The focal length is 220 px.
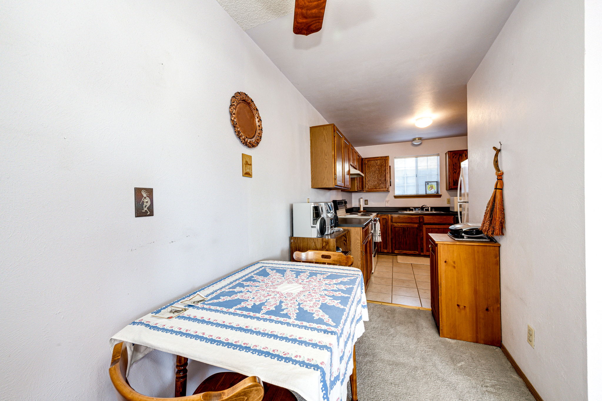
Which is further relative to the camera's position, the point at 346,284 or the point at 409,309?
the point at 409,309

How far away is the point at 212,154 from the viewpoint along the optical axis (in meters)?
1.44

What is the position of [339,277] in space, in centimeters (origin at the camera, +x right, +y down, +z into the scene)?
(23, 46, 134)

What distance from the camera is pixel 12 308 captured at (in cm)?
66

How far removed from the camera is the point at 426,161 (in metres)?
5.14

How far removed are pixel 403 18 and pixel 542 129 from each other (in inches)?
47.3

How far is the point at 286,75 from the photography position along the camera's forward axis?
7.95ft

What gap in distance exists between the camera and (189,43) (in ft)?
4.30

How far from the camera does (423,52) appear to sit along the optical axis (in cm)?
207

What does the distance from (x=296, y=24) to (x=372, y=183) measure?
4469 millimetres

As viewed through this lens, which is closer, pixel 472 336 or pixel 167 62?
pixel 167 62

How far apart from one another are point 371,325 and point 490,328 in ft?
3.21

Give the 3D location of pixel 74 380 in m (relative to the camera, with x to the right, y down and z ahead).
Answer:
(-0.79, 0.63, 0.78)

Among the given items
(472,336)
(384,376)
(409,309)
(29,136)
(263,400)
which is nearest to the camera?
(29,136)

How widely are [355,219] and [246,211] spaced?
216 cm

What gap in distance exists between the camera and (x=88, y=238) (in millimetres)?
832

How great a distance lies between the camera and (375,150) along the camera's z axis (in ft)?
18.2

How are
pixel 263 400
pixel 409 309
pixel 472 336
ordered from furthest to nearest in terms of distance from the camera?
pixel 409 309 > pixel 472 336 > pixel 263 400

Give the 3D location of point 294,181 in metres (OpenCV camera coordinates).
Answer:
(-0.07, -0.22, 2.60)

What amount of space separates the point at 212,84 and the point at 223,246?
1069 millimetres

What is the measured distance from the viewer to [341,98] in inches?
116

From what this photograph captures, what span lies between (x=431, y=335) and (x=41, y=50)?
118 inches

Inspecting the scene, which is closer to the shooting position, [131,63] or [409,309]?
[131,63]
